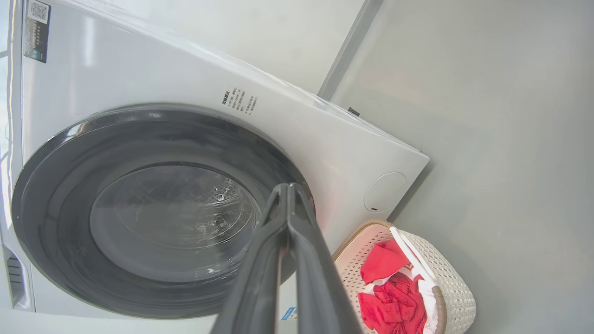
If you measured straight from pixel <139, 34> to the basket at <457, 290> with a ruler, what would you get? 59.9 cm or so.
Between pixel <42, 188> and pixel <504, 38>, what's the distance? Close to 88.2 cm.
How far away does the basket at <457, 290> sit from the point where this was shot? The depth is 36.8 cm.
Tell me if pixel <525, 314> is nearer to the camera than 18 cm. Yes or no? No
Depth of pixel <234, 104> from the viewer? Around 35.4 cm.
